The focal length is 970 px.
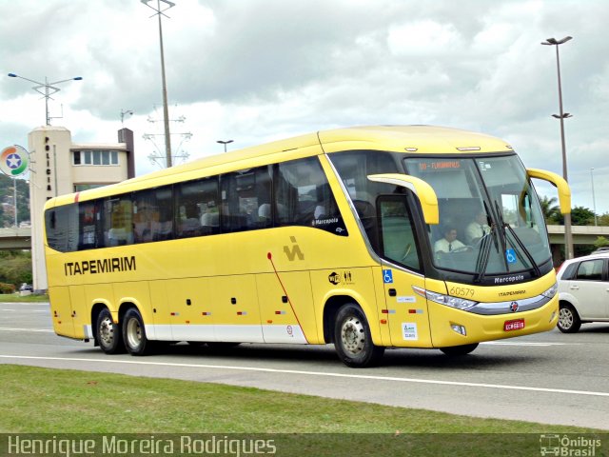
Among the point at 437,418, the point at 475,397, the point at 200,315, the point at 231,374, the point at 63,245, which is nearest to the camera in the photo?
the point at 437,418

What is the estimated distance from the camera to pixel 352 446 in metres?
7.91

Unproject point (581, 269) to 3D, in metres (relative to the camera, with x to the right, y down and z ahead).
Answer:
(5.89, 0.88, 20.50)

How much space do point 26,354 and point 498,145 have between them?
12857 millimetres

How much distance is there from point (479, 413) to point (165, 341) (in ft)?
39.0

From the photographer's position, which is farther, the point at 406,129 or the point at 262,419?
the point at 406,129

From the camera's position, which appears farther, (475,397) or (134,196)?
(134,196)

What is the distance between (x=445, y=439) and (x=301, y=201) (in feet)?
26.7

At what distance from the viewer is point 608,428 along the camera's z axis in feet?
28.1

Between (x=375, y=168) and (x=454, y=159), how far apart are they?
46.7 inches

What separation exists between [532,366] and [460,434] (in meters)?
6.39

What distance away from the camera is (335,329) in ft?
50.4

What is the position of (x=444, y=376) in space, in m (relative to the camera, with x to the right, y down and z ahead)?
(1.97, 2.08, 13.55)

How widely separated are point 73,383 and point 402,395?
191 inches

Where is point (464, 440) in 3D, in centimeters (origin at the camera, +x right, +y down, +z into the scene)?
(132, 174, 795)

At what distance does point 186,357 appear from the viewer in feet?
65.7

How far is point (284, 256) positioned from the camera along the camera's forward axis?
642 inches

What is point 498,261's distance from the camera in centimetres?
1405

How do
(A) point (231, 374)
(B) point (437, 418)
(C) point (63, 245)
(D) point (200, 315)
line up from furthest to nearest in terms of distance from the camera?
1. (C) point (63, 245)
2. (D) point (200, 315)
3. (A) point (231, 374)
4. (B) point (437, 418)

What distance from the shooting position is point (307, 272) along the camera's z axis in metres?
15.8

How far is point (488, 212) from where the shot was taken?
559 inches

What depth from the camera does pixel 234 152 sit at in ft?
58.6

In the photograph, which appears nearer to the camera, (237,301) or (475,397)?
(475,397)
